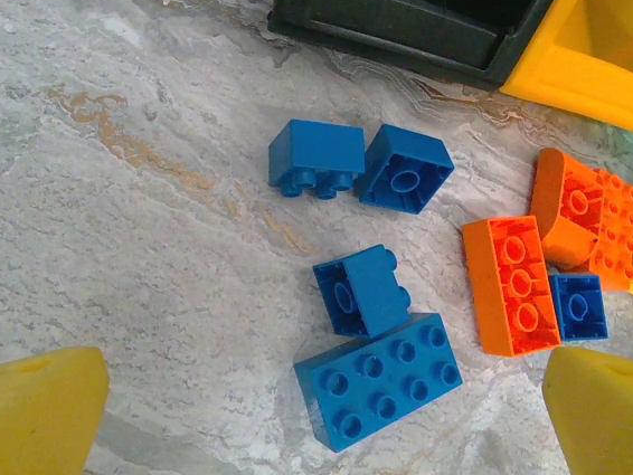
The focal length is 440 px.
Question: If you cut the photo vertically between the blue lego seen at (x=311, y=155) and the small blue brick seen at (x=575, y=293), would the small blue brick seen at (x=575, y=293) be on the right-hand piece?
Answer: yes

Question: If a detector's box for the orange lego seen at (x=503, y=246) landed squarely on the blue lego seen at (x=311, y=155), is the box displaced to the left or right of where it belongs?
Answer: left

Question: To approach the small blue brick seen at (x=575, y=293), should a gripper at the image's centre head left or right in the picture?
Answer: right

